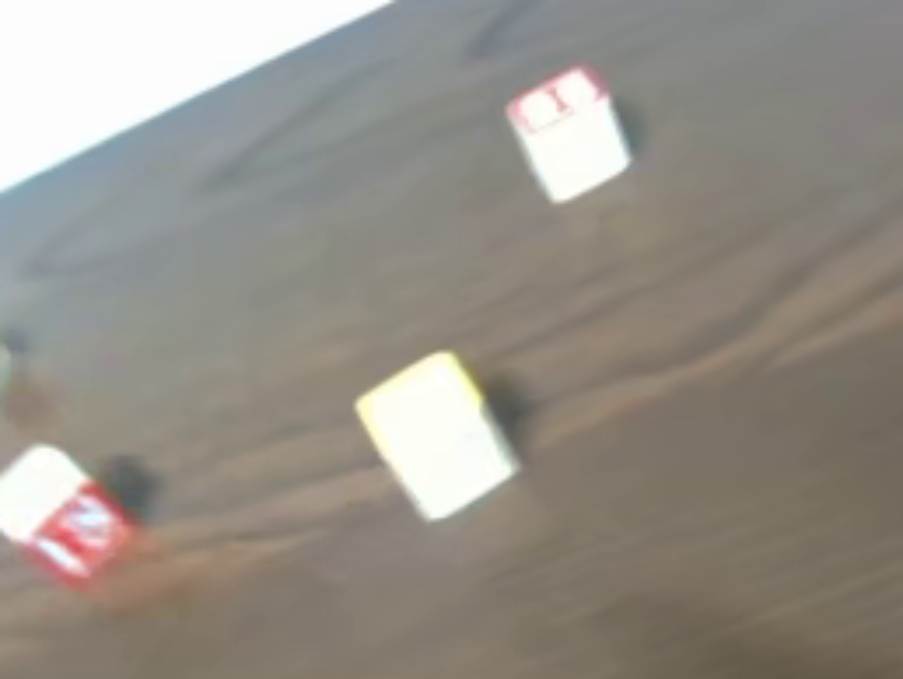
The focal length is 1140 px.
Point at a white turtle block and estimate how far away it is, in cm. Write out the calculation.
Location: (425, 414)
Edges: (399, 373), (477, 497)
Apparent span = √((477 - 399)² + (497 - 373)²) = 146 px
Actual span ≈ 4.3 cm
Distance = focal length × actual span / apparent span = 1140 × 4.3 / 146 = 33.6 cm
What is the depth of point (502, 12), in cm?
52.7
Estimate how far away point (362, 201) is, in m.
0.467
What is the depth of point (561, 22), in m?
0.496
